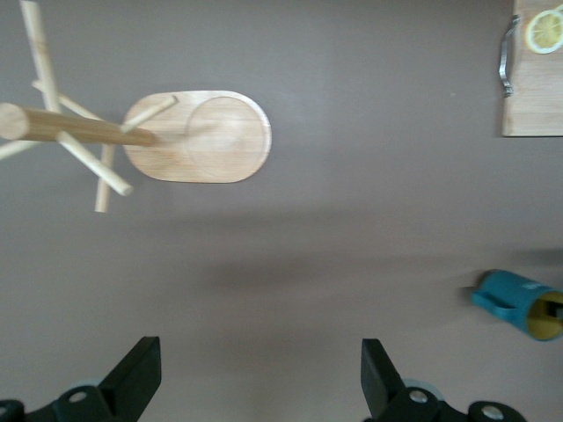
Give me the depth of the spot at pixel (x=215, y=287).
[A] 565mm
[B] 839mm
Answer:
A
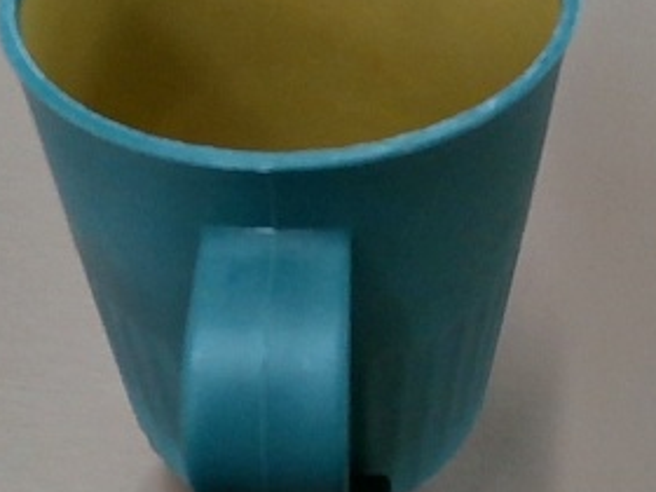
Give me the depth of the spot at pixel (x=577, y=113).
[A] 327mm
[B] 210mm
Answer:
A
